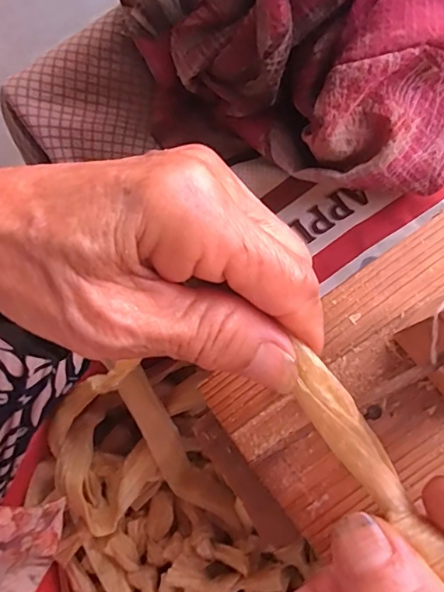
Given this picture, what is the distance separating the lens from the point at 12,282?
132 mm

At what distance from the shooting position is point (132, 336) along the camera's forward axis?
0.13 m

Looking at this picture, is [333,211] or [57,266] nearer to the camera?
[57,266]

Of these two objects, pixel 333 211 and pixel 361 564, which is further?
pixel 333 211

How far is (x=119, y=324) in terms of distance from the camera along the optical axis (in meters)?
0.13

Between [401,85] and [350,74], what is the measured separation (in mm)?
28

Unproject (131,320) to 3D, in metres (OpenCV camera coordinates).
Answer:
(-0.023, 0.006, 0.130)

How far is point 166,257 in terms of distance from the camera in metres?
0.13

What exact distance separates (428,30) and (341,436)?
0.16 meters

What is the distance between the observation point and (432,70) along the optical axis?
0.668ft

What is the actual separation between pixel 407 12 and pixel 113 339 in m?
0.17

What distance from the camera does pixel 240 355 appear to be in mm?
141

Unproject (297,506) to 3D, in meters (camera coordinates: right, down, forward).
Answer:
(0.030, 0.081, 0.197)

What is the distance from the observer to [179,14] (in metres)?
0.21

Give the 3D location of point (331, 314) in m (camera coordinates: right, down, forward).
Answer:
(0.047, 0.007, 0.207)

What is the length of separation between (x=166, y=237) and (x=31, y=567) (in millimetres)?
304

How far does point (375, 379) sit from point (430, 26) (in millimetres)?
144

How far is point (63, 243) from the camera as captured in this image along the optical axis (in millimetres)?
124

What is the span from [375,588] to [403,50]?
18.8 centimetres

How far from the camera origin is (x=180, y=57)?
0.768 ft
